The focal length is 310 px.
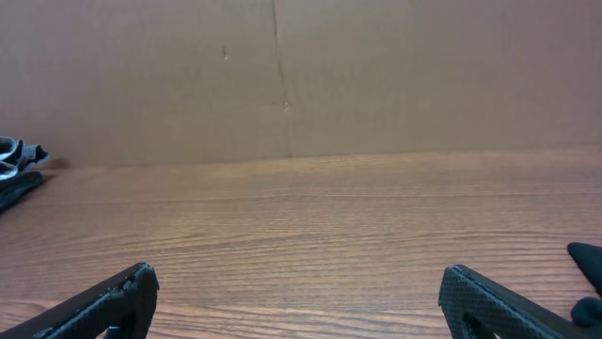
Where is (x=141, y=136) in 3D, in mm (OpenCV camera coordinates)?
(-342, -70, 663)

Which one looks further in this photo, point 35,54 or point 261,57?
point 35,54

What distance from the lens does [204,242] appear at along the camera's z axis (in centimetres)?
41.7

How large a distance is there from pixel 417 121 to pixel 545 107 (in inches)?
8.81

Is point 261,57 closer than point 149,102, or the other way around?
point 261,57

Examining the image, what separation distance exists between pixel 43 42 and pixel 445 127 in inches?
31.52

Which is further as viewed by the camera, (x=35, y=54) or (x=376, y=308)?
(x=35, y=54)

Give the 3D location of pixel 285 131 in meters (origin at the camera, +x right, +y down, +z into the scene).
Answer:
(-0.026, -0.075, 0.623)

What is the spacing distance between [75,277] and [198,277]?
165 mm

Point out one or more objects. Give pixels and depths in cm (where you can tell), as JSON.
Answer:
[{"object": "black T-shirt", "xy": [588, 259]}, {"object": "plain brown wall", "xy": [376, 75], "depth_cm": 55.6}]

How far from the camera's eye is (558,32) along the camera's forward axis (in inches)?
19.51

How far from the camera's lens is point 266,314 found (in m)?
0.303

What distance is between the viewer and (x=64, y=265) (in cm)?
40.3

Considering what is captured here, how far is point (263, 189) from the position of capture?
0.535 metres

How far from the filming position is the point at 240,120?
0.622m

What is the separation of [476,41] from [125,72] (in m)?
0.653

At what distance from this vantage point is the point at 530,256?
33.4cm

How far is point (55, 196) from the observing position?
0.599 metres
